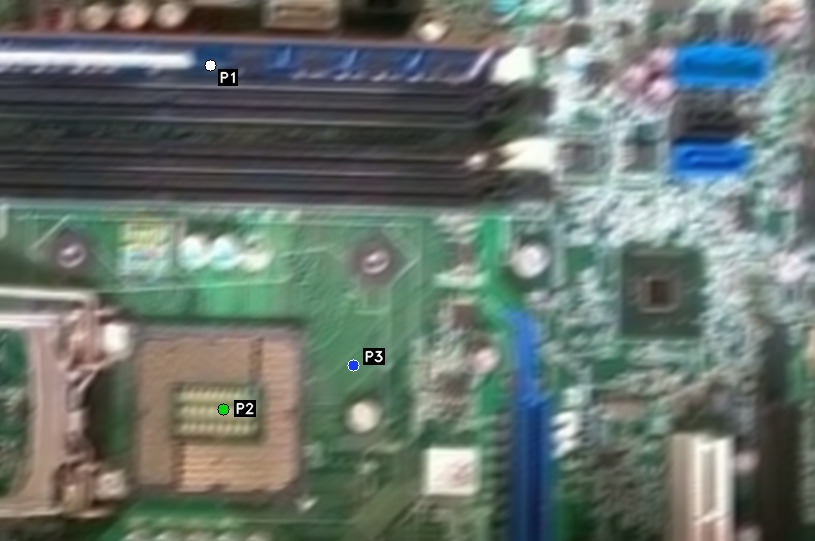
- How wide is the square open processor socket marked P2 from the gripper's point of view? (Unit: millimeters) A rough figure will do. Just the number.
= 40
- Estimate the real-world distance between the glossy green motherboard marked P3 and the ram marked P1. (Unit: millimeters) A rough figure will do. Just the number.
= 80
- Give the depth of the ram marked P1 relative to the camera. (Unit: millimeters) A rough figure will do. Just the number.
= 236
